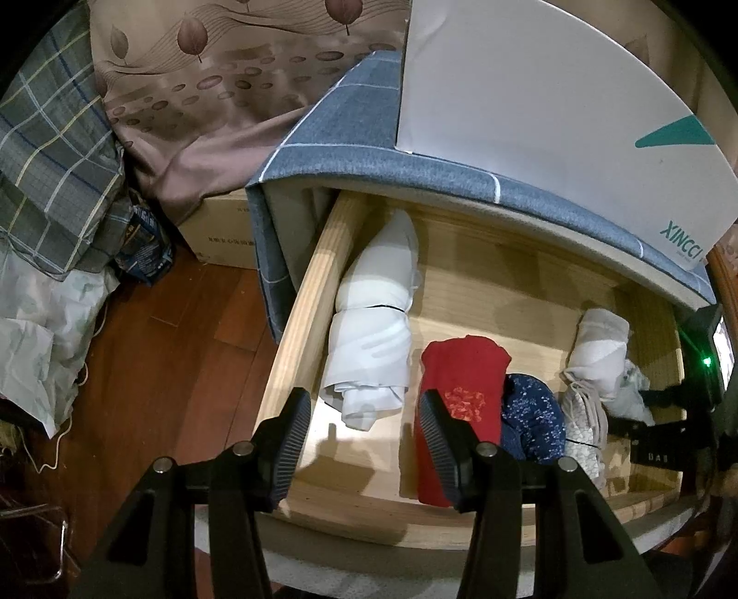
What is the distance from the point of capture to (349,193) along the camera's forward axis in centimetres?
21.6

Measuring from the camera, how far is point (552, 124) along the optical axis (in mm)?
97

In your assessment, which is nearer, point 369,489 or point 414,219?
point 369,489

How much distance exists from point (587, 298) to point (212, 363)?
658 mm

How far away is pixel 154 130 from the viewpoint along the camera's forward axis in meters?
0.385

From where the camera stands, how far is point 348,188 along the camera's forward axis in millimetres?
142

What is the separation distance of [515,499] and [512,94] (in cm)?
16.2

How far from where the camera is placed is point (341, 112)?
0.163 metres

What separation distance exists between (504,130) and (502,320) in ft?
0.605

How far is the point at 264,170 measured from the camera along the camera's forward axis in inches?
5.32

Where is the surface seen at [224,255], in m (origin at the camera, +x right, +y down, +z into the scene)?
(-0.325, -0.142, 0.595)

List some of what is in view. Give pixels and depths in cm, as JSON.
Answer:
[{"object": "white box", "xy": [554, 115], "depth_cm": 9.2}, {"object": "red roll", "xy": [457, 406], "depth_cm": 17.7}, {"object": "wooden drawer", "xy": [295, 323], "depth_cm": 16.7}]

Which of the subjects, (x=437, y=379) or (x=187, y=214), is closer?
(x=437, y=379)

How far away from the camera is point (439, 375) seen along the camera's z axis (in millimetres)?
195

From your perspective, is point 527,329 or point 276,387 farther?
point 527,329

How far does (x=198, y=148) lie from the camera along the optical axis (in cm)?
42.9

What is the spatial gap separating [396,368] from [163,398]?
0.563 metres

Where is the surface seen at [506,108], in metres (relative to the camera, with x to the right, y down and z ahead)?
(0.071, -0.104, 0.100)
